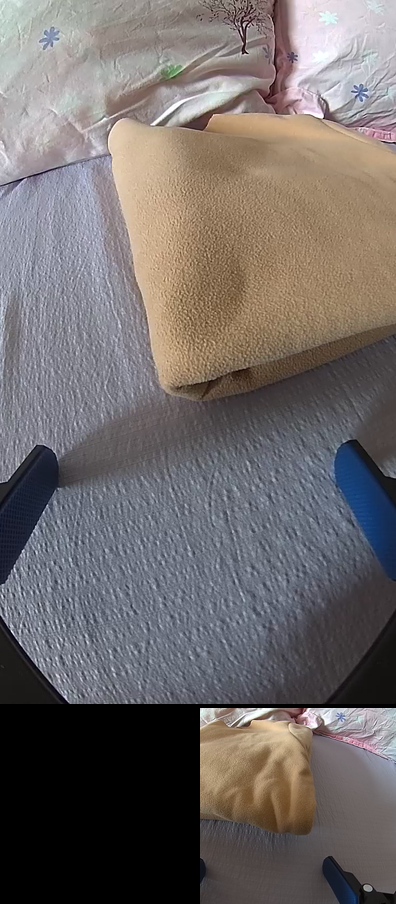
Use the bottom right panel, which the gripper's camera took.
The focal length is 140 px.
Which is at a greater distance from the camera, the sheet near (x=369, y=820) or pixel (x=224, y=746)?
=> That would be the sheet near (x=369, y=820).
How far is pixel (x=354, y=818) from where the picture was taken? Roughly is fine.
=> Around 163 mm.
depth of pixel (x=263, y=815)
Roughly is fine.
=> Around 104 mm.
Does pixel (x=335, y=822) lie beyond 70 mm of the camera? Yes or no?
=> yes
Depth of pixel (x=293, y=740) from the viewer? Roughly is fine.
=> 161 mm.
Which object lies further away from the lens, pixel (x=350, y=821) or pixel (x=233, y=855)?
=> The farther one is pixel (x=350, y=821).
